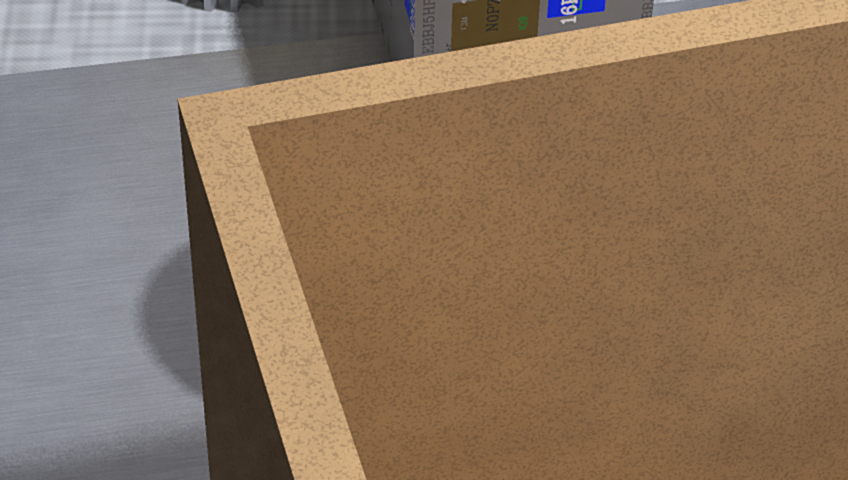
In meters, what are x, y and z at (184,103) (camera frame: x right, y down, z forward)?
(-0.048, -0.027, 0.427)

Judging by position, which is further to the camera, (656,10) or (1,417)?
(656,10)

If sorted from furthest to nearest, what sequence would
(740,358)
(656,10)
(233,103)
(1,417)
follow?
(656,10) → (1,417) → (740,358) → (233,103)

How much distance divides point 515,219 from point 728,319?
0.073m

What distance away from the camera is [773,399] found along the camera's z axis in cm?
53.5

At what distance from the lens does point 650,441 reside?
1.749 ft

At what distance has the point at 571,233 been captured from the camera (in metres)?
0.471

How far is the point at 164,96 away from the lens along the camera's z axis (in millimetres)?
684

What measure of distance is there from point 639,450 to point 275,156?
5.91 inches

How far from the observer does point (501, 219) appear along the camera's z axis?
0.462m

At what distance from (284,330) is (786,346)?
17.8 cm

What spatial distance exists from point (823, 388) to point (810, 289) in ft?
0.131

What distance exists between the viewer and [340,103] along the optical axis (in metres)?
0.428

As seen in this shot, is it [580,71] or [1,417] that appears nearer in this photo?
[580,71]

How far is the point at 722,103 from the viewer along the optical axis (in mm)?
456

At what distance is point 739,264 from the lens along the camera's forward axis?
49.5 cm

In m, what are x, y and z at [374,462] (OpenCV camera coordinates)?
(-0.012, 0.053, 0.508)

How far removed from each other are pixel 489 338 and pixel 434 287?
24 millimetres

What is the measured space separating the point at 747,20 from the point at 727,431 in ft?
0.429

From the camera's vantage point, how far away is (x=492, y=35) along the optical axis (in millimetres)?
653

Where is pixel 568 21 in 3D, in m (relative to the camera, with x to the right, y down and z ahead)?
(0.044, -0.067, 0.655)

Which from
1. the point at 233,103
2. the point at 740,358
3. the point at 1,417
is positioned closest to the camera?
the point at 233,103
